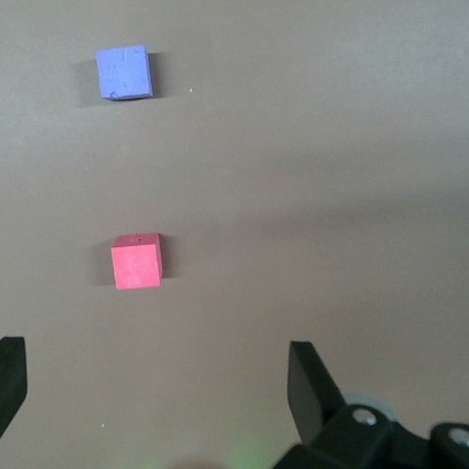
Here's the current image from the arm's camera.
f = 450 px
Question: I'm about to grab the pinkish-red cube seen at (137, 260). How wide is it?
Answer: approx. 6.9 centimetres

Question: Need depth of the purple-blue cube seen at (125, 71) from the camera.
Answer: approx. 55.2 centimetres

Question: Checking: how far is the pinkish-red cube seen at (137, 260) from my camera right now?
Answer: approx. 59.2 centimetres

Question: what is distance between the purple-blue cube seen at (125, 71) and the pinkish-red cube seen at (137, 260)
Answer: approx. 24.3 centimetres

